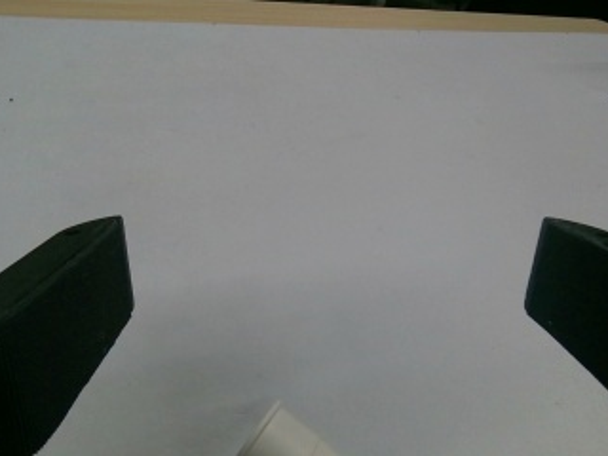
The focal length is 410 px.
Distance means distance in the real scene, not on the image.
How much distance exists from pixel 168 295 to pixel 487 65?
358 mm

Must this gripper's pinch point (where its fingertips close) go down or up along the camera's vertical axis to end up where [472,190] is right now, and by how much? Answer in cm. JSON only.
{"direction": "up", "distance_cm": 2.6}

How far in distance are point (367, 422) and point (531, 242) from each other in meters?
0.151

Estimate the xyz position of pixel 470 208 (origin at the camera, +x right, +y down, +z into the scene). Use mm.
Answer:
(101, -12, 251)

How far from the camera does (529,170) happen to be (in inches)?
11.34

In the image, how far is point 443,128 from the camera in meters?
0.302

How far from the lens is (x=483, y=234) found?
238 mm

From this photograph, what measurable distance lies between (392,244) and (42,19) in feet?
0.983

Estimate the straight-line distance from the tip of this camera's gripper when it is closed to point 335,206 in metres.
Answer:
0.121

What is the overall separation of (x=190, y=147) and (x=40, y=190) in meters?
0.080

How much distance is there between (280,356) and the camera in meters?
0.170

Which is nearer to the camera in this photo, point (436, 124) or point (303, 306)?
point (303, 306)

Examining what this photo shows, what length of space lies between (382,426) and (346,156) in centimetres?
15.9

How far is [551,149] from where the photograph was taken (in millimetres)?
311

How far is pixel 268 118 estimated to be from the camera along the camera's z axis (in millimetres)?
271

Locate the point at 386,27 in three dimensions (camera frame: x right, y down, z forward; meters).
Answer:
(0.089, -0.215, 0.440)

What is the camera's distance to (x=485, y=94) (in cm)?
34.7

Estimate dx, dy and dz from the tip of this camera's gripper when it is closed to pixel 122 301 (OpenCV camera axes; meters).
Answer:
(-0.048, 0.013, -0.025)

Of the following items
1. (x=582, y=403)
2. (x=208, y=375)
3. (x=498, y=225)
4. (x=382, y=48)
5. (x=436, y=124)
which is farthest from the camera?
(x=382, y=48)

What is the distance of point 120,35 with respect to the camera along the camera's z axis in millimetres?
306

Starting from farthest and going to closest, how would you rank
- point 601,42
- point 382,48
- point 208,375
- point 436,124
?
point 601,42, point 382,48, point 436,124, point 208,375

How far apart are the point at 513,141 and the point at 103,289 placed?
12.24 inches

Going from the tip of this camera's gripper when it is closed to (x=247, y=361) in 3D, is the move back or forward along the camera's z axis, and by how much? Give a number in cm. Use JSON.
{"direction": "forward", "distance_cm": 5.5}

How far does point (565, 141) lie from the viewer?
0.321 meters

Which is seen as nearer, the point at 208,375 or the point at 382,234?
the point at 208,375

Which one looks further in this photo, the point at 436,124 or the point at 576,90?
the point at 576,90

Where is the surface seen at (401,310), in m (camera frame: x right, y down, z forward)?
(0.046, 0.039, 0.195)
